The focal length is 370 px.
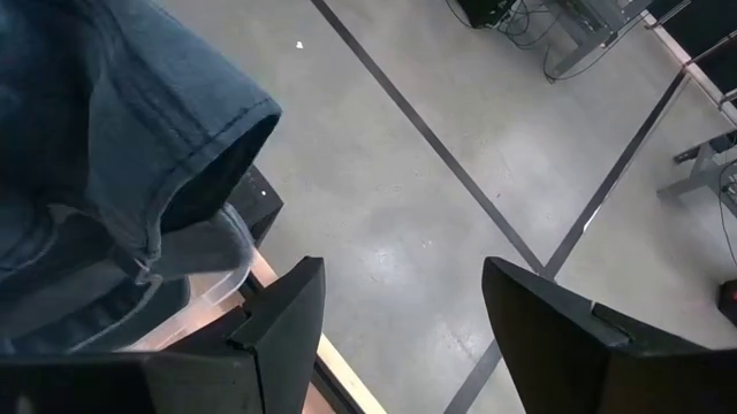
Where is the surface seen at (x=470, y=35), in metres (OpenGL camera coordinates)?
(0.606, 1.111, -2.377)

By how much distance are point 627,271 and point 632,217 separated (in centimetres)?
42.3

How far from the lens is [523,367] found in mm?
84

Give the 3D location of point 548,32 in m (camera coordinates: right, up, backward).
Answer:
(1.245, 1.265, -2.662)

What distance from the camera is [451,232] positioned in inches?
66.28

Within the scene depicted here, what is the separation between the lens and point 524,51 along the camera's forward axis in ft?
8.425

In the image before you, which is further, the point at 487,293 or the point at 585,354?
the point at 487,293

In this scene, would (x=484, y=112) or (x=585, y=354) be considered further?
(x=484, y=112)

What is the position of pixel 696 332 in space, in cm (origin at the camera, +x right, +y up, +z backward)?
(189.2, -73.8, -217.9)

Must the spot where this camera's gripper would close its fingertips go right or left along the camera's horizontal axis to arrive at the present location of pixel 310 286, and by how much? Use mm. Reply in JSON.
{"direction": "left", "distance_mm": 25}

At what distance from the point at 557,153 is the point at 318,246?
5.466 feet

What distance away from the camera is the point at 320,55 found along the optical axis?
1.776 meters

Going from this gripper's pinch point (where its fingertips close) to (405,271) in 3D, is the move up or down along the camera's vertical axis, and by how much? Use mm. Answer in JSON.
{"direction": "down", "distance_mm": 238}

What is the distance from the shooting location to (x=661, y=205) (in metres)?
2.547

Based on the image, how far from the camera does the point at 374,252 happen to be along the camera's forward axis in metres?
1.474

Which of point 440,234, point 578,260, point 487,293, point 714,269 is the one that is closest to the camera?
point 487,293

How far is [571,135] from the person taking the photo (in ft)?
7.921

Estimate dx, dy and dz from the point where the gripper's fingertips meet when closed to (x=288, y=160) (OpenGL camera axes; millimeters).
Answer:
(-355, 208, -1363)

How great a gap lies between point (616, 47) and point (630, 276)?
2188 millimetres

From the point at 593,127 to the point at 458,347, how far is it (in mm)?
1960

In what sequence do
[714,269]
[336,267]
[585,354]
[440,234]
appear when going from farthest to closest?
[714,269] → [440,234] → [336,267] → [585,354]

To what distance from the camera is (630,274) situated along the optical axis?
2.120 meters

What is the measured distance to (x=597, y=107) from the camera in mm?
2690

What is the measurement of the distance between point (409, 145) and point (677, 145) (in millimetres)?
2612

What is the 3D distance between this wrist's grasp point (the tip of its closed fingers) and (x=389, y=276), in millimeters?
1376

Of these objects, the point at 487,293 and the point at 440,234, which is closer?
the point at 487,293

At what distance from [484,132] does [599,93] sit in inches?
54.26
